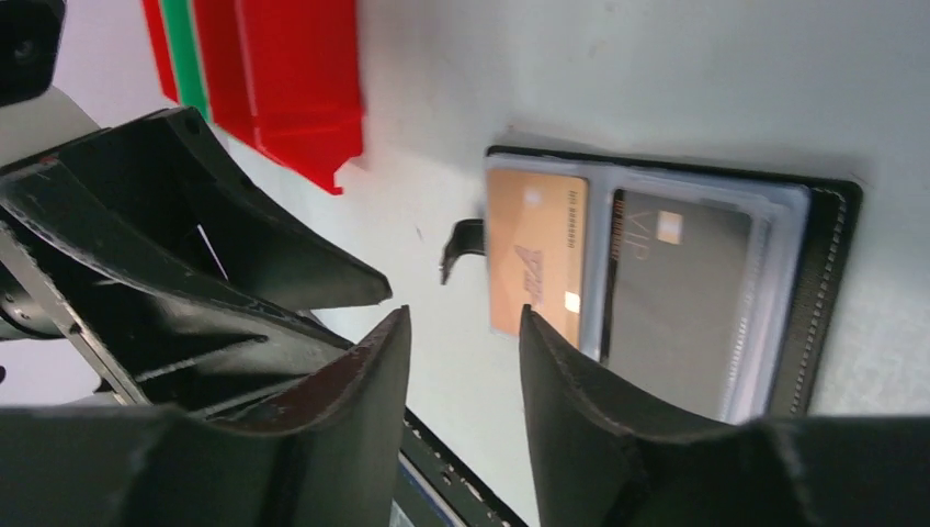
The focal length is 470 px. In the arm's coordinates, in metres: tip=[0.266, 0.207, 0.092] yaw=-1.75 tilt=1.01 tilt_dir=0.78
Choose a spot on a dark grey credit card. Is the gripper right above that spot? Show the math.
Dark grey credit card: pixel (679, 240)
Spot straight below the gripper: (608, 264)
Gap right in the picture ≈ 0.027 m
Gap up in the picture ≈ 0.017 m
Picture right, in the arm's axes = (cos(yaw), sin(yaw)) = (cos(-1.75), sin(-1.75)) = (-0.178, -0.984)
Picture up, in the arm's axes = (-sin(yaw), cos(yaw)) = (0.984, -0.178)
Move = gap right * picture right + gap up * picture up = 0.027 * (-0.178, -0.984) + 0.017 * (0.984, -0.178) = (0.012, -0.030) m
New position = tip + move = (0.266, 0.207) + (0.012, -0.030) = (0.278, 0.177) m
Distance to move = sqrt(0.012^2 + (-0.030)^2) = 0.032 m
Lined up (within 0.02 m)? 0.032 >= 0.02, so no
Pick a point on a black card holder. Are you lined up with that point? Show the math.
Black card holder: pixel (831, 214)
Spot straight below the gripper: (608, 264)
Gap right in the picture ≈ 0.068 m
Gap up in the picture ≈ 0.036 m
Picture right, in the arm's axes = (cos(yaw), sin(yaw)) = (cos(-1.75), sin(-1.75)) = (-0.178, -0.984)
Picture up, in the arm's axes = (-sin(yaw), cos(yaw)) = (0.984, -0.178)
Move = gap right * picture right + gap up * picture up = 0.068 * (-0.178, -0.984) + 0.036 * (0.984, -0.178) = (0.023, -0.073) m
New position = tip + move = (0.266, 0.207) + (0.023, -0.073) = (0.289, 0.134) m
Distance to move = sqrt(0.023^2 + (-0.073)^2) = 0.077 m
Lined up (within 0.02 m)? 0.077 >= 0.02, so no
